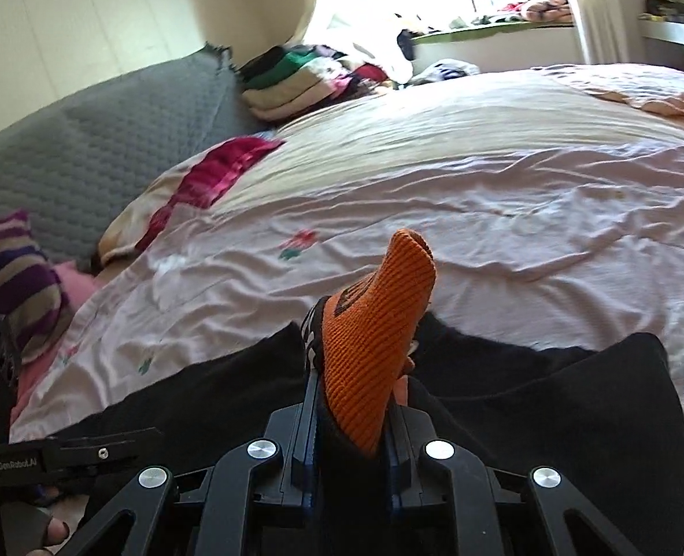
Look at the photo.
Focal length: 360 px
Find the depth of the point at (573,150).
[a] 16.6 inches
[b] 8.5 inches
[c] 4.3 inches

a

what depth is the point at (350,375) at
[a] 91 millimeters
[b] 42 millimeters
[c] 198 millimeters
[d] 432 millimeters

a

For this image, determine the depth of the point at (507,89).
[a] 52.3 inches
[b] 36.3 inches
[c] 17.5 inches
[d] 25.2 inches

b

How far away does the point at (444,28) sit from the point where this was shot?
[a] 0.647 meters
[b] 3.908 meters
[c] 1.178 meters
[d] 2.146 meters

d

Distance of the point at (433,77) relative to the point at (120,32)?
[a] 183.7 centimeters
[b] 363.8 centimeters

a

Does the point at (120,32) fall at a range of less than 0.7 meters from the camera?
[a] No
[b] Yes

a

